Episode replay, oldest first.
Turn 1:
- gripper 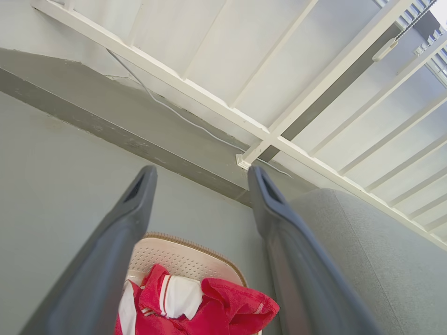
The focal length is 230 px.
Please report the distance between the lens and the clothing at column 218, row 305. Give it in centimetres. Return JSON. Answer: {"value_cm": 47.7}
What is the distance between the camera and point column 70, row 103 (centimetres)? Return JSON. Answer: {"value_cm": 61.6}
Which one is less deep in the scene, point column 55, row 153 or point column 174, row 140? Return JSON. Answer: {"value": "point column 55, row 153"}
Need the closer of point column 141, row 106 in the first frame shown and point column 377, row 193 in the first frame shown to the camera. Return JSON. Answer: {"value": "point column 141, row 106 in the first frame shown"}
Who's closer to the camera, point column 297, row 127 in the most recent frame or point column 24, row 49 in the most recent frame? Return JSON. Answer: {"value": "point column 24, row 49 in the most recent frame"}
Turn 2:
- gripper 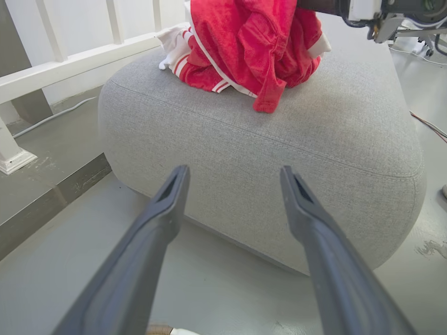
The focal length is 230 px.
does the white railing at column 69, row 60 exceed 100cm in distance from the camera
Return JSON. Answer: {"value": false}
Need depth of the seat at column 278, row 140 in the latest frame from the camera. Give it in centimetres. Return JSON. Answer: {"value_cm": 29.5}
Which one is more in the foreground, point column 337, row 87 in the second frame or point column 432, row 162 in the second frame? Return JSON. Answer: {"value": "point column 337, row 87 in the second frame"}
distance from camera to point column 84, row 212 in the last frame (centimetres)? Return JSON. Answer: {"value_cm": 54.6}
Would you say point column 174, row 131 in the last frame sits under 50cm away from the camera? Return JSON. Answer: {"value": true}
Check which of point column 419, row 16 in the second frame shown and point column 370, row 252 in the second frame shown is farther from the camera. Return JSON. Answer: {"value": "point column 370, row 252 in the second frame shown"}
